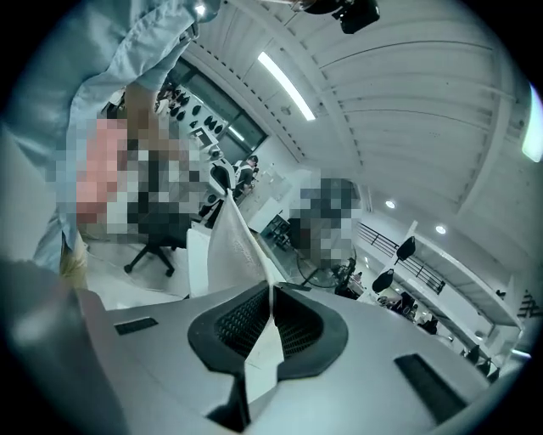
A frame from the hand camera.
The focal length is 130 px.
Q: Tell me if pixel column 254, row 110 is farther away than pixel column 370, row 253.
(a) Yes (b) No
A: b
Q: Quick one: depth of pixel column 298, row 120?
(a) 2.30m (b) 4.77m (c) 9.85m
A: a
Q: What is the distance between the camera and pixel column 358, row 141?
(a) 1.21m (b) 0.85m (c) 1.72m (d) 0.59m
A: c
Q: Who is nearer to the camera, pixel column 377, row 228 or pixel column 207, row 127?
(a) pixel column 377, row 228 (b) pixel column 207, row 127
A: b
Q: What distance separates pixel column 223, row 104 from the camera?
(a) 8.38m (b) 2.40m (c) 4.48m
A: b
